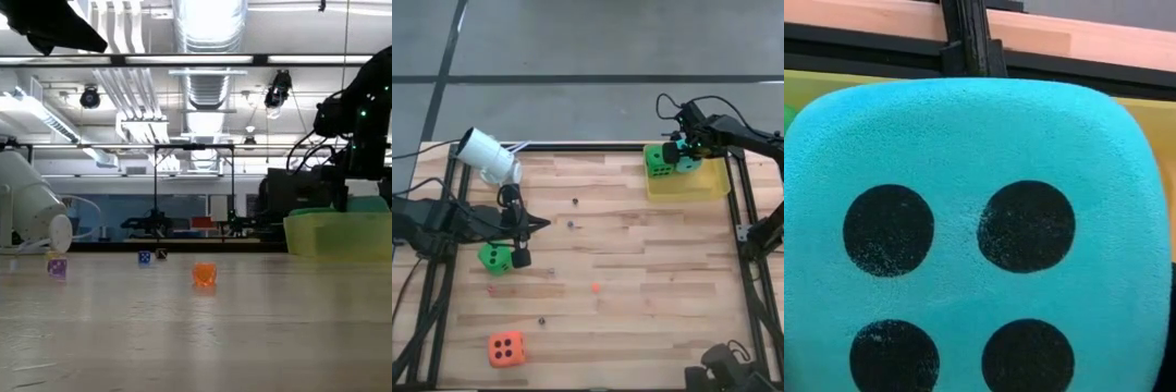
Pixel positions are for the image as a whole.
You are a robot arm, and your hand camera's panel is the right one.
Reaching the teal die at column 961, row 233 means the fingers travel 5 mm left, 26 mm up and 37 mm back.
